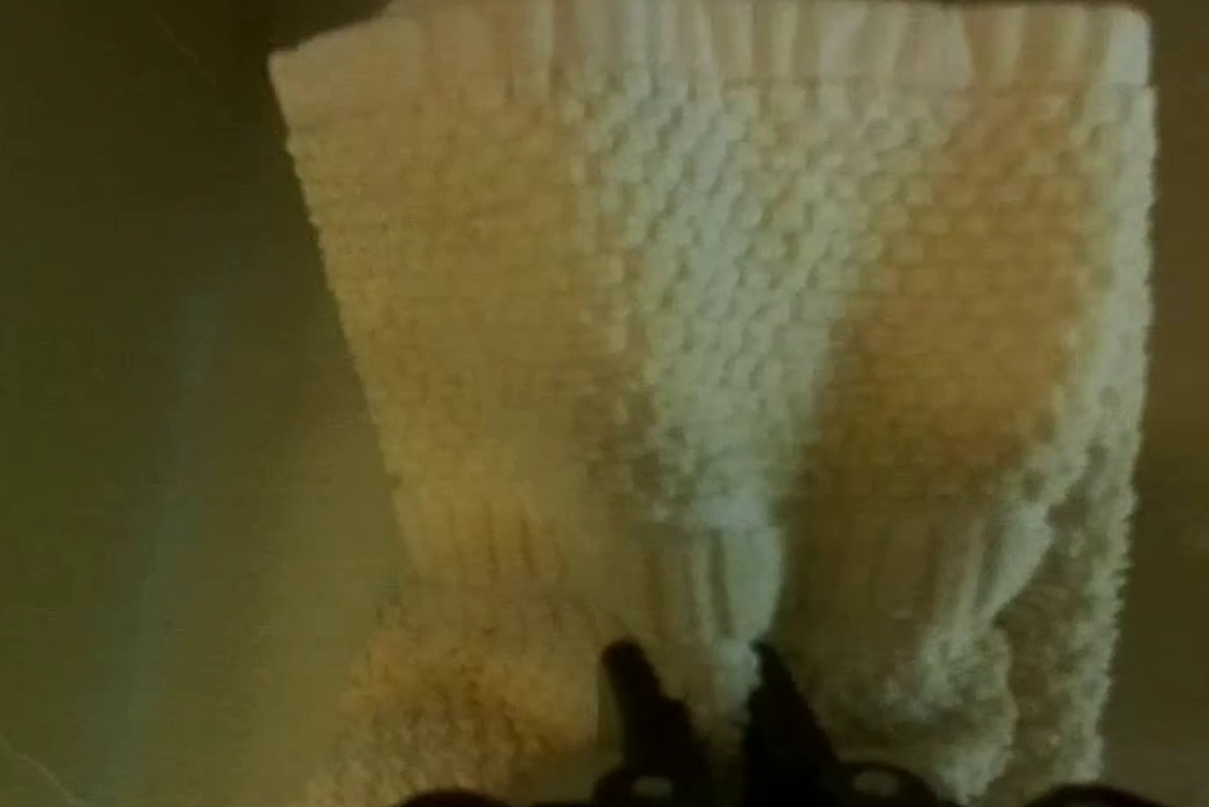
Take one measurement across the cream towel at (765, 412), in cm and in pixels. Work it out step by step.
Actual span: about 9.4 cm
Edge pixels: (374, 420), (1138, 406)
Apparent span = sqrt((1138 - 374)^2 + (420 - 406)^2) = 764 px
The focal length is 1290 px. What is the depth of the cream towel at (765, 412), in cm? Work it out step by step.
Distance = focal length * actual span / apparent span = 1290 * 9.4 / 764 = 15.9 cm
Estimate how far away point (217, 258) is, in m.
0.528
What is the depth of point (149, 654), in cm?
46.6
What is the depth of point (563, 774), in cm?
16.3
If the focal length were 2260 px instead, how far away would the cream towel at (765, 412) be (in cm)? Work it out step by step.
Distance = focal length * actual span / apparent span = 2260 * 9.4 / 764 = 27.8 cm
